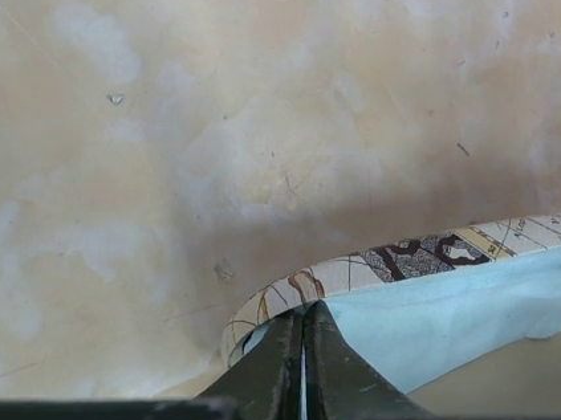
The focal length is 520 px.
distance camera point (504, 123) Approximately 209mm.
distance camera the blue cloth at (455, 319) Approximately 178mm.
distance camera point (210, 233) Approximately 168mm.
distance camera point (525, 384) Approximately 182mm.
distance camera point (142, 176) Approximately 159mm.
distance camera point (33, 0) Approximately 146mm.
